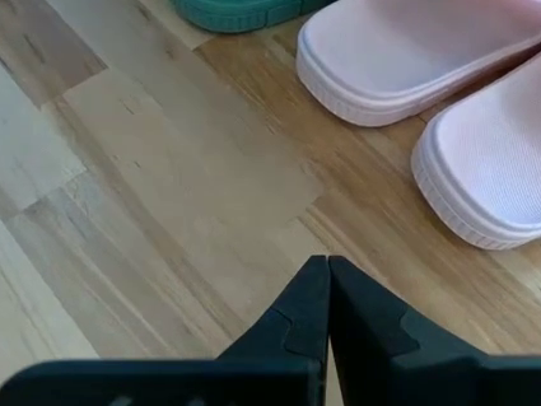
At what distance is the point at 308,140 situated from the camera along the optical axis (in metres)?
0.229

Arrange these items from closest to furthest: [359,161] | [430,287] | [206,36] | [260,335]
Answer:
[260,335], [430,287], [359,161], [206,36]

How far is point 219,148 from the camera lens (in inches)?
8.85

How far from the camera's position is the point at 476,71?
8.82 inches

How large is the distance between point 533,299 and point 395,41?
0.154 metres

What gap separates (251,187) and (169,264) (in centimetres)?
5.5

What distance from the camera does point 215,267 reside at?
0.198 m

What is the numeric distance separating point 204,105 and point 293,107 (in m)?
0.050

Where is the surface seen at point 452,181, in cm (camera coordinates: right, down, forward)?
(8.4, -1.0, 18.7)

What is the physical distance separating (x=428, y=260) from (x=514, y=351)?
0.056m

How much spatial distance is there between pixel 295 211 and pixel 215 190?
42mm

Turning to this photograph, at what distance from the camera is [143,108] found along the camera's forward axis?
234 millimetres

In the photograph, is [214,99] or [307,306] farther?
[214,99]

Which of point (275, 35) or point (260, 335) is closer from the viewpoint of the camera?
point (260, 335)

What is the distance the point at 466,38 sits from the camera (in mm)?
233

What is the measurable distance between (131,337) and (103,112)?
0.122 metres

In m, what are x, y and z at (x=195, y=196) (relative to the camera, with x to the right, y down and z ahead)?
(-0.038, -0.003, 0.212)

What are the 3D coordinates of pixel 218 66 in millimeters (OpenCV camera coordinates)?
(-31, -81, 248)

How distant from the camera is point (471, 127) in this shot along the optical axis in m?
0.201

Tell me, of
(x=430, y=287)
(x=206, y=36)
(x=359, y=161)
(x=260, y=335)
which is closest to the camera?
(x=260, y=335)

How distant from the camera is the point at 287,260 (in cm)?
20.0

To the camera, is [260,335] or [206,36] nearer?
[260,335]

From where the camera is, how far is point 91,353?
0.181 meters
